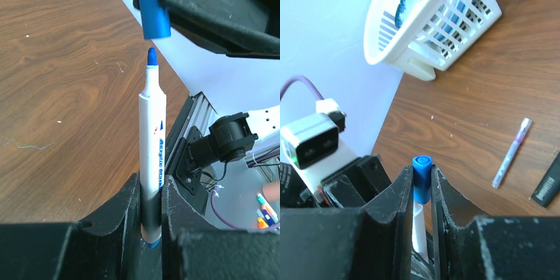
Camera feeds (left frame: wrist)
[request] Width of the white pen at 151,146 please. No need to be exact. Reply in plain English.
[reply] That'd be about 12 mm.
[request] wondering how long the white pen at 151,146 is
No need to be exact. Reply in plain English.
[reply] I'd put the white pen at 151,146 at 104 mm.
[request] What distance is the white pen at 151,146 from the camera at? No need to be exact. Reply in plain English.
[reply] Its depth is about 106 mm.
